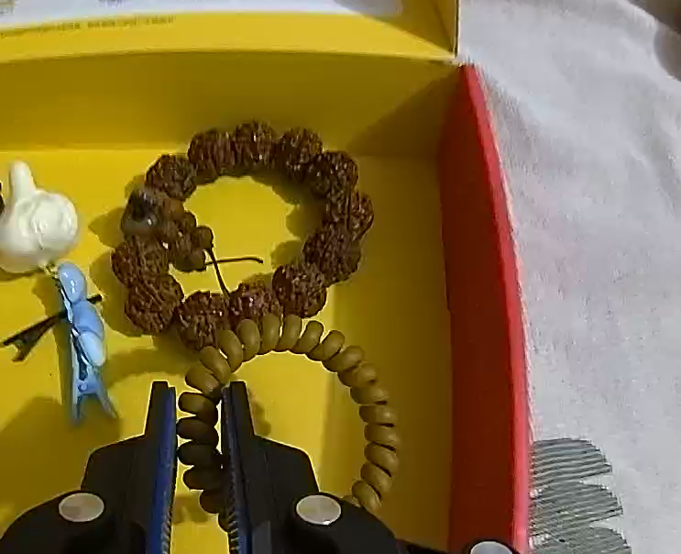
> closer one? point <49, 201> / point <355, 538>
Point <355, 538>
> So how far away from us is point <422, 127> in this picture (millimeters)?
~224 millimeters
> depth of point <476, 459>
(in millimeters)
~156 millimeters
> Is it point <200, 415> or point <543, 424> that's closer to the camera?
Point <200, 415>
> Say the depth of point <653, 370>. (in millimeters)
~205 millimeters
